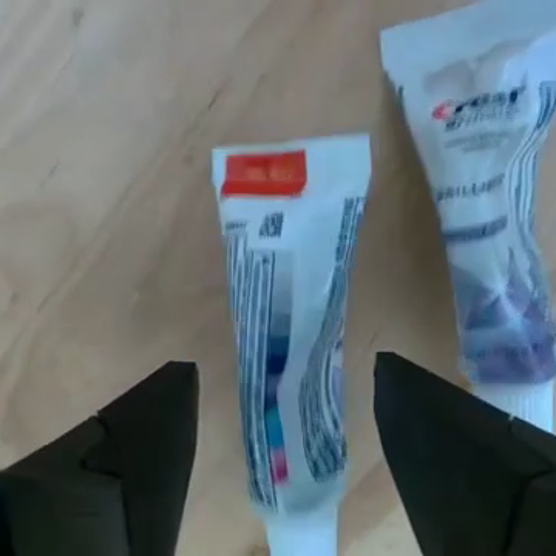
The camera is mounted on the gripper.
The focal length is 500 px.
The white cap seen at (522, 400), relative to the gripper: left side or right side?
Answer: right
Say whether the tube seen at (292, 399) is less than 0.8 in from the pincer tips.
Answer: yes
